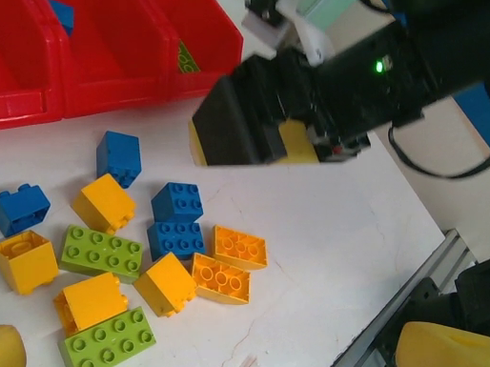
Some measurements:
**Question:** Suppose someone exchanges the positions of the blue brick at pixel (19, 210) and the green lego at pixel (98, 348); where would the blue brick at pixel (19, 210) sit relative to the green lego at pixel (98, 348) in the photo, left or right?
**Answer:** right

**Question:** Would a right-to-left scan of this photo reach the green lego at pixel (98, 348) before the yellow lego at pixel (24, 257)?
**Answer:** yes

